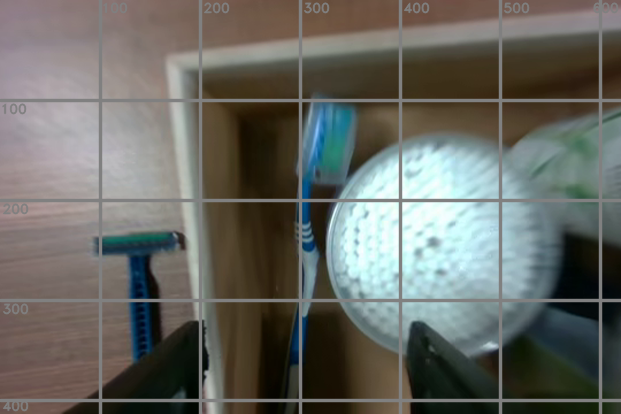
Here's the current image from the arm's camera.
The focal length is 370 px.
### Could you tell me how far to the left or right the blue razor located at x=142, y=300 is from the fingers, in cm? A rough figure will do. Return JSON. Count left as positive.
{"left_cm": 10}

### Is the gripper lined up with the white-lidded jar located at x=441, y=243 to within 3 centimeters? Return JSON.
{"value": false}

